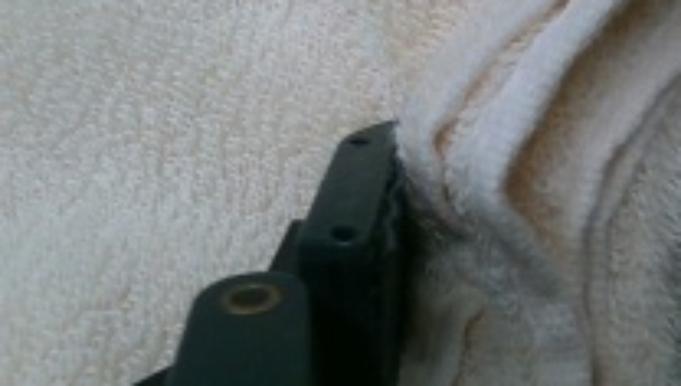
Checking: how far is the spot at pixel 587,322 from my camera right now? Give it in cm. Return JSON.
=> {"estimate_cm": 7.2}
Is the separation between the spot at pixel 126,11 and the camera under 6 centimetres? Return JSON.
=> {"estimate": false}
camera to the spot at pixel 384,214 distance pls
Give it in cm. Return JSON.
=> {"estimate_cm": 7.4}
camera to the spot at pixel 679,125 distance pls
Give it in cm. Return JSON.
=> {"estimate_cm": 7.2}
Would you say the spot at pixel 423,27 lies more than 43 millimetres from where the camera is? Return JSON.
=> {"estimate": true}
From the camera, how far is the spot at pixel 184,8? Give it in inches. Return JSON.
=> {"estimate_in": 3.7}
